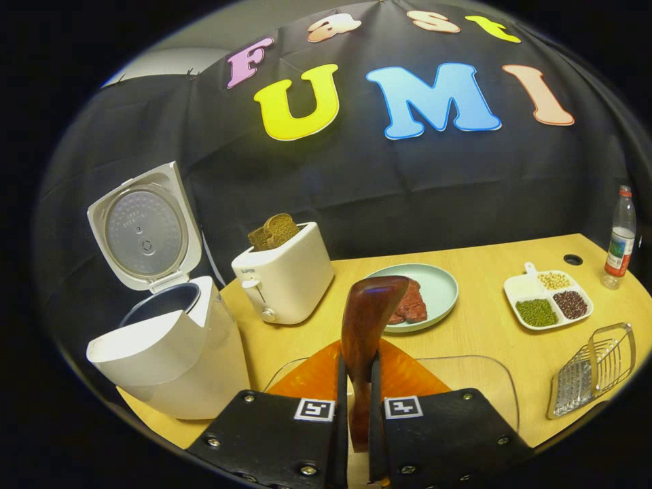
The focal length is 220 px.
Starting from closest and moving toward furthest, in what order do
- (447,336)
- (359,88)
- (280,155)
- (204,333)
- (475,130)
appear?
(204,333) < (447,336) < (475,130) < (359,88) < (280,155)

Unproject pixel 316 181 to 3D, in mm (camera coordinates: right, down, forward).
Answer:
(-36, -228, 677)

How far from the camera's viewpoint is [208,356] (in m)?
0.20

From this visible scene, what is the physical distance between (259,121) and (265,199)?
0.34 meters

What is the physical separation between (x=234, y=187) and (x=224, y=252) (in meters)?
0.36

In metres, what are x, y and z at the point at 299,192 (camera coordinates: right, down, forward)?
(-0.091, -0.197, 0.714)

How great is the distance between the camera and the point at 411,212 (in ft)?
1.95

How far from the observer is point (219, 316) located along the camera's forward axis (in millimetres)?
302

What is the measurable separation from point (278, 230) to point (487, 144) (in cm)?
60.1

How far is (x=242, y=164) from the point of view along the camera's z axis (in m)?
0.74

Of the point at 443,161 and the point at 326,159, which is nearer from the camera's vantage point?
the point at 443,161

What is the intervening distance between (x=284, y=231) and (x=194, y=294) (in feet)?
0.75

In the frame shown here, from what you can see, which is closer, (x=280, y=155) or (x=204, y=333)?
(x=204, y=333)

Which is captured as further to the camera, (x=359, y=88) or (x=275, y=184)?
(x=275, y=184)

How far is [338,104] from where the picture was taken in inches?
21.63

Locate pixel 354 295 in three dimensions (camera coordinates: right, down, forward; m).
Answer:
(0.011, 0.024, 0.088)

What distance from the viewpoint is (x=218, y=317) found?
0.965 ft

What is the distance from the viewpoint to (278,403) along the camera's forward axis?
62mm

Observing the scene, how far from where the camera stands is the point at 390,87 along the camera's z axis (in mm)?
469

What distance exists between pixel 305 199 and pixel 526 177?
70.2 centimetres

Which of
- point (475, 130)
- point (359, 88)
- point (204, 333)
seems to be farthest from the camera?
point (359, 88)

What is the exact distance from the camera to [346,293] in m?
0.47

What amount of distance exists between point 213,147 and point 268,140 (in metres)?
0.30
